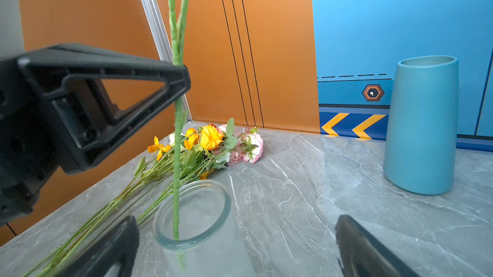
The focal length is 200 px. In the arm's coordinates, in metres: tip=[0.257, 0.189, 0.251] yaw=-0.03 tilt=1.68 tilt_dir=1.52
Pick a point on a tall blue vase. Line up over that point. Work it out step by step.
Tall blue vase: pixel (423, 117)
Going straight down, the gripper lands: below the picture
Error right in the picture ≈ 0.280 m
Error up in the picture ≈ 0.217 m
Picture right, in the arm's axes = (cos(yaw), sin(yaw)) = (cos(-0.03), sin(-0.03)) = (1.000, -0.030)
Picture up, in the arm's axes = (-sin(yaw), cos(yaw)) = (0.030, 1.000)
Move = error right × picture right + error up × picture up = 0.280 × (1.000, -0.030) + 0.217 × (0.030, 1.000) = (0.287, 0.209) m
Goal = tip + move = (0.257, 0.189) + (0.287, 0.209) = (0.544, 0.398) m
Length of the move = √(0.287² + 0.209²) = 0.355 m
Lined up before the move (within 0.02 m)? 0.355 ≥ 0.02, so no
